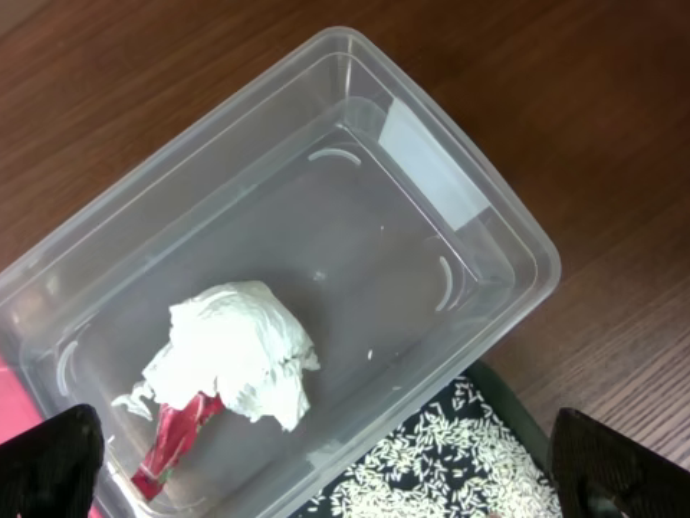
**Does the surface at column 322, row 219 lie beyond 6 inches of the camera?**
Yes.

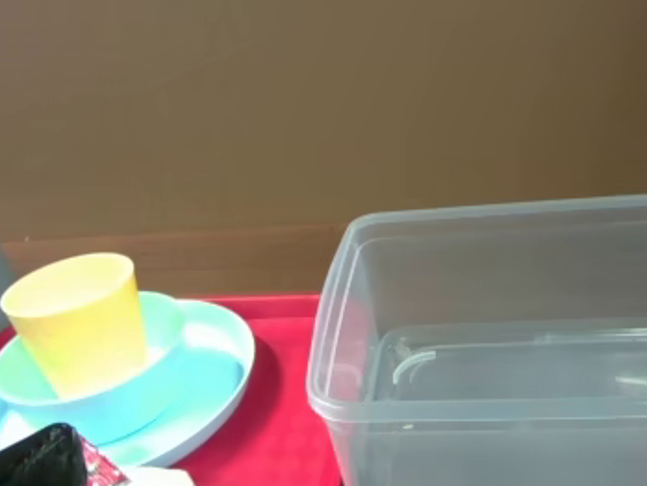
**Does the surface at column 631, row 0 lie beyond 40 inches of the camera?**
No.

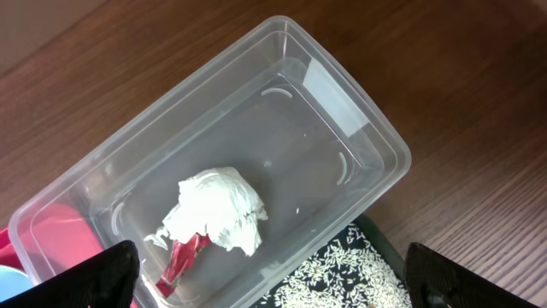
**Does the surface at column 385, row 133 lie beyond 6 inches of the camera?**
Yes.

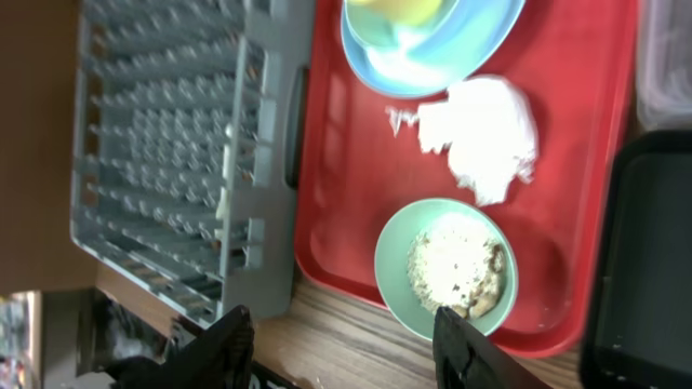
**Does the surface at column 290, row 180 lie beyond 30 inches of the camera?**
No.

